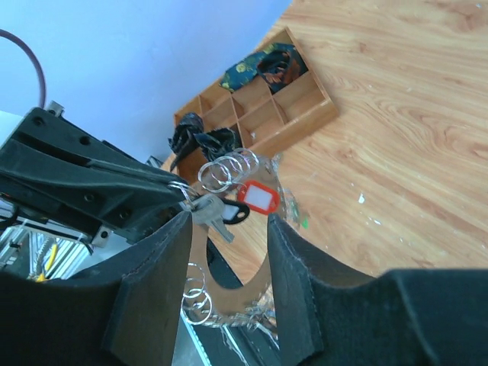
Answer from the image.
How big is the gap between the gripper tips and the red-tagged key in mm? 73 mm.
